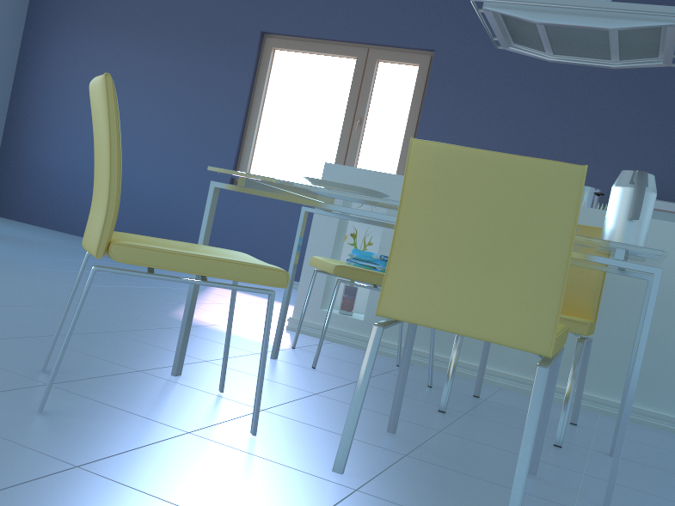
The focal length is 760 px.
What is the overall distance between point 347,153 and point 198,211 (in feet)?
4.48

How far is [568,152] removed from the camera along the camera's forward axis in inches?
208

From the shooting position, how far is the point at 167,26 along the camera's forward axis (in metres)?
6.52

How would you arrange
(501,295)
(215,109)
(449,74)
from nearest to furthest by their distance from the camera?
1. (501,295)
2. (449,74)
3. (215,109)

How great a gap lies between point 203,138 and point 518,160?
5162 millimetres

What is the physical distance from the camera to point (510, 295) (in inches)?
58.4

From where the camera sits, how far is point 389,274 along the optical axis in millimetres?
1579

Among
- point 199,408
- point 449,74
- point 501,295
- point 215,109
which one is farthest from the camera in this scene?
point 215,109

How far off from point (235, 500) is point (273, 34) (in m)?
5.41

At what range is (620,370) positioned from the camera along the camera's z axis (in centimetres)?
303

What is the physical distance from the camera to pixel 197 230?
6.30 meters

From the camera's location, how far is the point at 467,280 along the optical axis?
151cm

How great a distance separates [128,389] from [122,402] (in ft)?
0.42

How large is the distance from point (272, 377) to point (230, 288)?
81 centimetres

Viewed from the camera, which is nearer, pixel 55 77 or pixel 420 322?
pixel 420 322

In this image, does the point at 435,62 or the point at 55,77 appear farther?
the point at 55,77

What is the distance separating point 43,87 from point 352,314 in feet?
15.7

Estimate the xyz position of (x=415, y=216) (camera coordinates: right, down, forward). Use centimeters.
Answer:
(16, -7, 154)

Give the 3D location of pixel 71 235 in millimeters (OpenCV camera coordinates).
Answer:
(-2321, -150, 6635)

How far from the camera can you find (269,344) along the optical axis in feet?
9.86

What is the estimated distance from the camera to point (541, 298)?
147 cm

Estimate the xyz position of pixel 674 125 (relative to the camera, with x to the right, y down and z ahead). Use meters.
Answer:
(2.22, -0.84, 5.05)

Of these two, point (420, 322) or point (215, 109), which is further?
point (215, 109)
